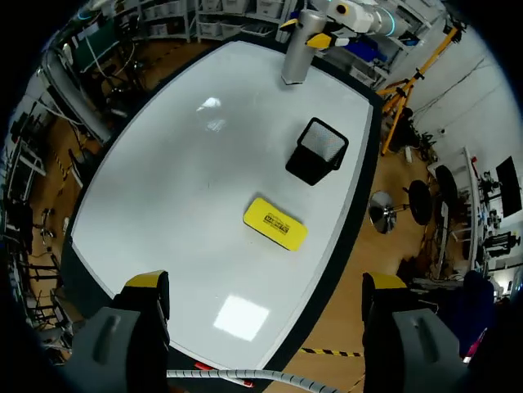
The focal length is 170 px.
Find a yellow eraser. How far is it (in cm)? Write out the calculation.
Position in the image: (262, 216)
Edges: (249, 208), (302, 242)
Size in the image = √((302 - 249)² + (242 - 208)²) = 63 px
Real size ≈ 10.8 cm
Distance from the camera = focal length · real size / size in the image = 170 · 10.8 / 63 = 29.1 cm
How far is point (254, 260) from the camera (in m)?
0.298
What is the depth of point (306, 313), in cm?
28.8
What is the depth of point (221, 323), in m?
0.259
